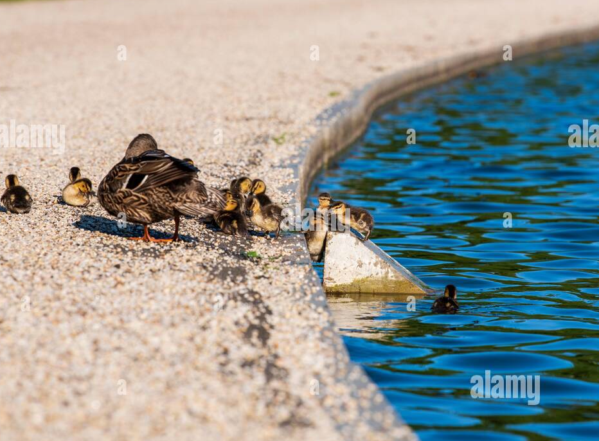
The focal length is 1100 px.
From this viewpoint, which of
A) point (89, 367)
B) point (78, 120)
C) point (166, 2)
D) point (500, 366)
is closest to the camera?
point (89, 367)

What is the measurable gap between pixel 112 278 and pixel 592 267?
4519mm

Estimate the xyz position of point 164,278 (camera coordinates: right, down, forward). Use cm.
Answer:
(-93, 40, 759)

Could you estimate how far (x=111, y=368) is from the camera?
19.3ft

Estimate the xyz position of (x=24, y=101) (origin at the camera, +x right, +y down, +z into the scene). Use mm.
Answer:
(-3935, -1706, 15916)

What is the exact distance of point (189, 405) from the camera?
5.42 m

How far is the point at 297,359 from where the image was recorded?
612cm

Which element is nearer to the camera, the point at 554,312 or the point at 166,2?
the point at 554,312

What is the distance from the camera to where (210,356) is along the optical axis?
612 centimetres

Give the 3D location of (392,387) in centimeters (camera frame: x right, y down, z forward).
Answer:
(59, 106, 697)

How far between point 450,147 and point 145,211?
792 centimetres

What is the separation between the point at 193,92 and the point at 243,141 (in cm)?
378

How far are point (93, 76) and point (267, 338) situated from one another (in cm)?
1256

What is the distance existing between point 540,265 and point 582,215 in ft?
6.94

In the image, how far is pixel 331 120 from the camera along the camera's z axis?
14.7 meters

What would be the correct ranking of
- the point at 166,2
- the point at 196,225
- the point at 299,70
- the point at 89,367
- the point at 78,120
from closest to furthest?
the point at 89,367 → the point at 196,225 → the point at 78,120 → the point at 299,70 → the point at 166,2

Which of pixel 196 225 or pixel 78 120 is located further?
pixel 78 120

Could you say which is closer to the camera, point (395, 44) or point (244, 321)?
point (244, 321)

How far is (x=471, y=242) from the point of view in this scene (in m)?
10.8

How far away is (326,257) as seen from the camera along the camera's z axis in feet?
29.9

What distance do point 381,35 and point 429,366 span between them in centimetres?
1721

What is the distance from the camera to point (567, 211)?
12.0 metres

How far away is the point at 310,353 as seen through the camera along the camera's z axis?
20.3ft
